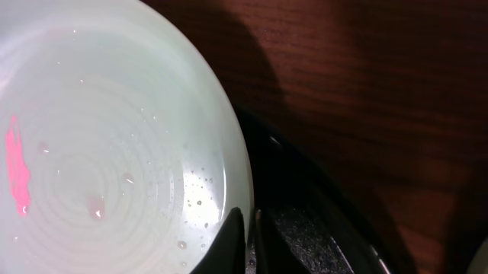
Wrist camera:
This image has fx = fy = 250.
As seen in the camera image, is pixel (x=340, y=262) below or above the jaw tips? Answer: Pixel (x=340, y=262) appears below the jaw tips in the camera image.
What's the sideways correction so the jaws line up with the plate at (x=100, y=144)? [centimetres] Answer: That's 7.6 cm to the left.
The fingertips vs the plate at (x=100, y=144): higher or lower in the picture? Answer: The fingertips are lower in the picture.
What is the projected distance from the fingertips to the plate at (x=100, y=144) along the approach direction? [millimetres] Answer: 45 mm from the fingertips.
